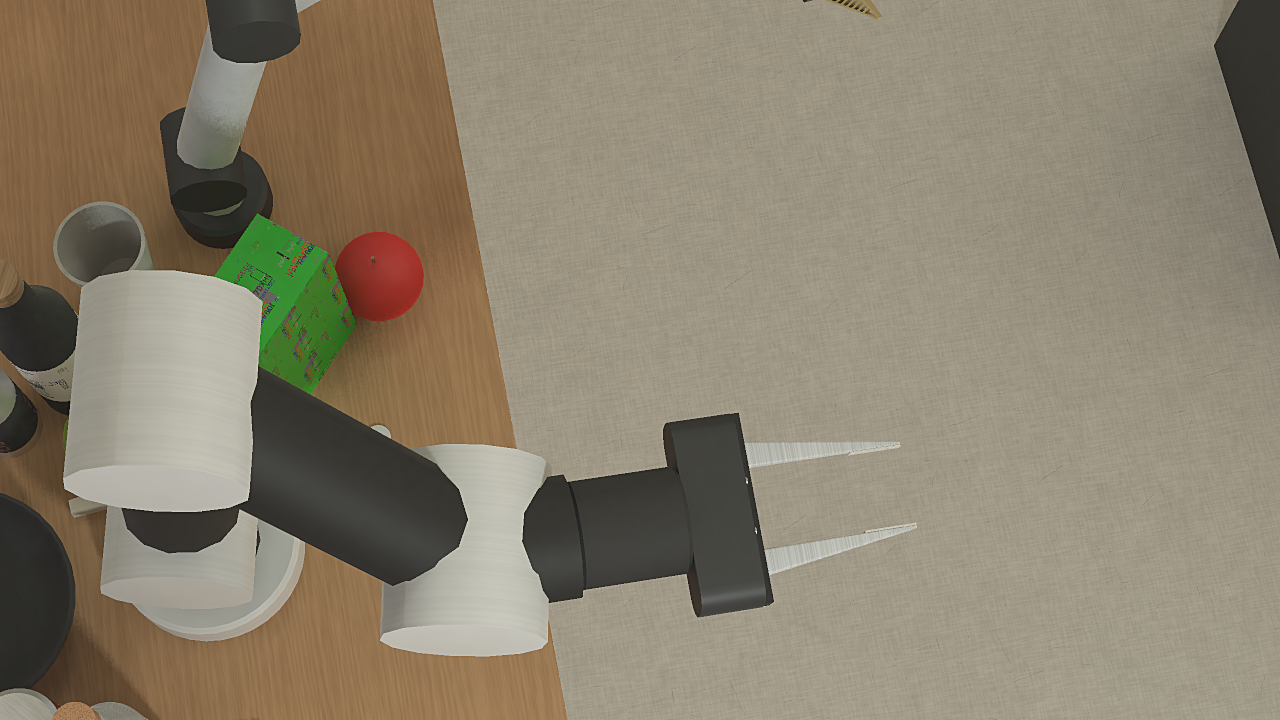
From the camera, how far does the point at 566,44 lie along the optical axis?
2.854 meters

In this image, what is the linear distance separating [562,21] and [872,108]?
42.0 centimetres

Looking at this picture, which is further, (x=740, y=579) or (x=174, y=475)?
(x=740, y=579)

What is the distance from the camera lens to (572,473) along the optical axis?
8.775 feet

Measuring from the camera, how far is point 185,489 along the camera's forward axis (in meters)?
1.288

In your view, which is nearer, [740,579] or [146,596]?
[740,579]

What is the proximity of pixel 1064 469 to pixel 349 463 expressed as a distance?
1.507m

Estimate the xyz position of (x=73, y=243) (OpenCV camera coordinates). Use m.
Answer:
(-0.442, -0.091, 1.709)

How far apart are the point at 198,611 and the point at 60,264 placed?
28.6 cm

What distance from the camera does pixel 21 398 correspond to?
65.89 inches

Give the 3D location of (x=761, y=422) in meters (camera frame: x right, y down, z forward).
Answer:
(0.149, 0.077, 2.694)

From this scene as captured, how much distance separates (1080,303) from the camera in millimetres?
2740

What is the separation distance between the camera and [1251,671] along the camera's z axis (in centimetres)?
259.6

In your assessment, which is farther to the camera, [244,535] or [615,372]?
[615,372]

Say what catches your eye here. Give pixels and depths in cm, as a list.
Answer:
- cup [100,242]: 173.8 cm
- bottle [38,336]: 158.4 cm

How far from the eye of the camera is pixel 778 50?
2851 mm

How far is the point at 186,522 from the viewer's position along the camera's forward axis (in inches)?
56.82

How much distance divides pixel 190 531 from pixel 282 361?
202 millimetres
